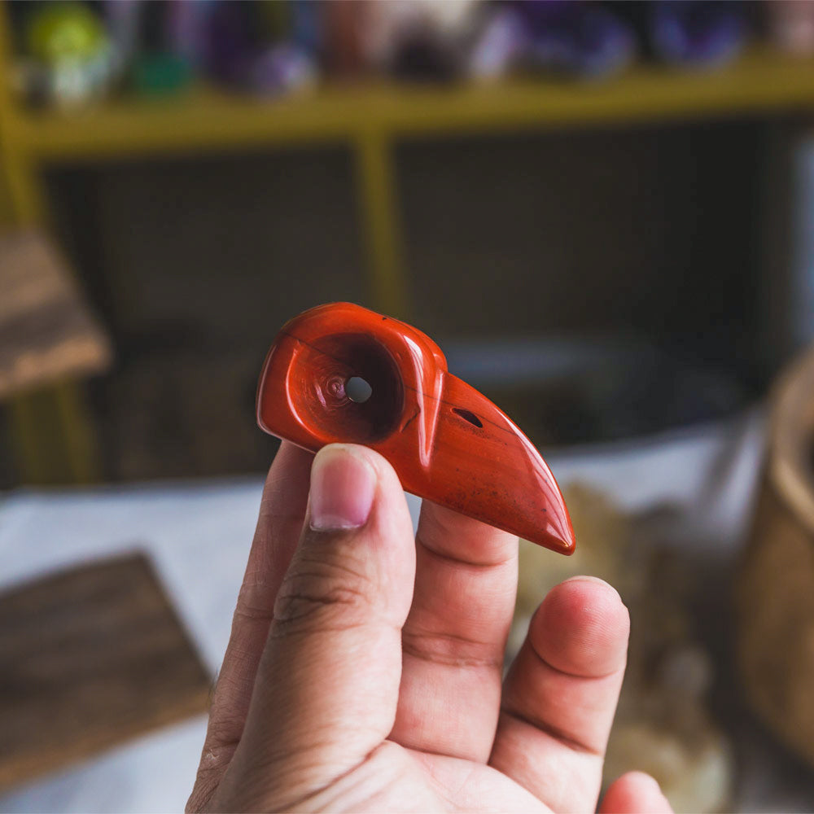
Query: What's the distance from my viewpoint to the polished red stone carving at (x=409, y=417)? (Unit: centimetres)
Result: 22.6 cm
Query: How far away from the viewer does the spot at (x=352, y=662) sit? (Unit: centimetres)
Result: 21.5 cm
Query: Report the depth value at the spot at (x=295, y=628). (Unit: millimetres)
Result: 216 mm
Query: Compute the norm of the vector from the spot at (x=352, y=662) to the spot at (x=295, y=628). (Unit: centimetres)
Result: 1.0 cm
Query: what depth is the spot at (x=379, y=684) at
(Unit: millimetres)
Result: 219 mm
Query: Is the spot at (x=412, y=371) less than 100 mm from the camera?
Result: no
